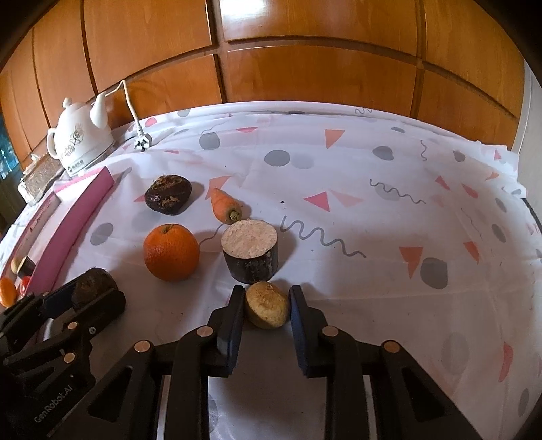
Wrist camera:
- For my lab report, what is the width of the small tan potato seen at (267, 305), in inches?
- roughly 0.9 in
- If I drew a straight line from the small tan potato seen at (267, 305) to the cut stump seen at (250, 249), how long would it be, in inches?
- roughly 1.3 in
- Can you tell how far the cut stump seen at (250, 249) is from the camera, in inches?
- roughly 4.7 in
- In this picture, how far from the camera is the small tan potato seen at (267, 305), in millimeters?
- roughly 101 mm
